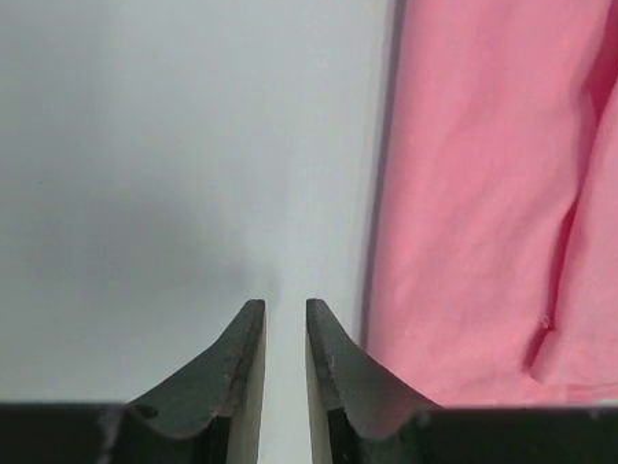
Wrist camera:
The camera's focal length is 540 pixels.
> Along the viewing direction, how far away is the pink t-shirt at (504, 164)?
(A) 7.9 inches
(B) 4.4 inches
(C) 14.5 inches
A
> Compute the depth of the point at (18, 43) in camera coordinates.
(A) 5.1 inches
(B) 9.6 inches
A
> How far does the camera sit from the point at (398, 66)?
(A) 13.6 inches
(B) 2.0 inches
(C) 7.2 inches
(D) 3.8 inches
C
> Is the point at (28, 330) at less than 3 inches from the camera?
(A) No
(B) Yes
A
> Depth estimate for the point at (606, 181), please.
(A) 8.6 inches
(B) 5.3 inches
A
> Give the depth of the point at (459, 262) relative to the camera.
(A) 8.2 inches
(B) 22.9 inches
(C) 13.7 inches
A
